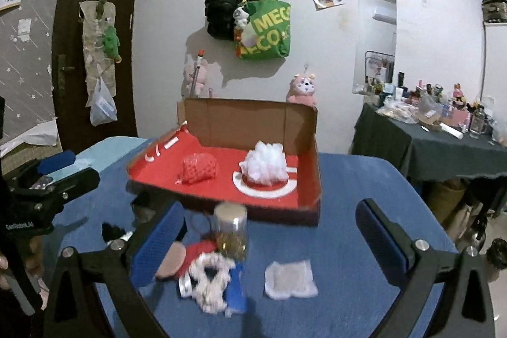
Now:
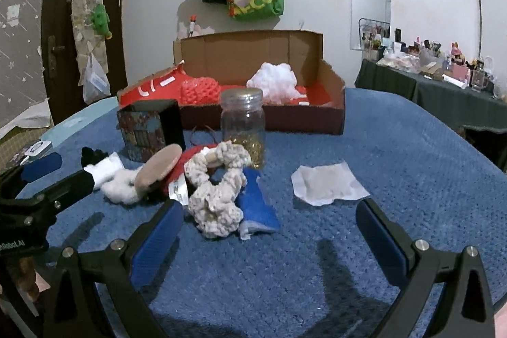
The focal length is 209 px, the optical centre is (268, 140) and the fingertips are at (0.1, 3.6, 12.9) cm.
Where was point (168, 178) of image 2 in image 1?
[177, 273]
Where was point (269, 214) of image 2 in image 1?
[244, 302]
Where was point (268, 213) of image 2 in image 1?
[243, 302]
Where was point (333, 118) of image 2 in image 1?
[309, 217]
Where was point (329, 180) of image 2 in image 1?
[292, 278]
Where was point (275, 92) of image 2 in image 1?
[266, 176]
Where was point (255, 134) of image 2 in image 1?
[241, 235]
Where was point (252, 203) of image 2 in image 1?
[233, 295]
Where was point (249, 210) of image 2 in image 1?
[231, 300]
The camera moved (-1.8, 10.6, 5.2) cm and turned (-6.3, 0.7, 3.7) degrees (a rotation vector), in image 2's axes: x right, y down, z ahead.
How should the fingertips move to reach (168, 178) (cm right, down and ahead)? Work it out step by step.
Match in image 1: (177, 273)
Lens distortion: too large to triangulate
Depth ≈ 15.2 cm
Right of the camera ≈ -8.1 cm
Down from the camera ≈ 3.0 cm
From the fingertips = (right, down, depth) − fingertips = (-8.1, 3.0, 15.2) − (0.1, 3.6, 12.9) = (-8.2, -0.6, 2.3) cm
Would closing now pinch that exact spot? no
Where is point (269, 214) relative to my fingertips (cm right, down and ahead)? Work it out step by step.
Match in image 1: (244, 302)
Lens distortion: too large to triangulate
Depth ≈ 14.2 cm
Right of the camera ≈ 0.0 cm
Down from the camera ≈ 5.2 cm
From the fingertips = (right, down, depth) − fingertips = (0.0, 5.2, 14.2) − (0.1, 3.6, 12.9) = (-0.1, 1.6, 1.3) cm
Would closing now pinch that exact spot? no
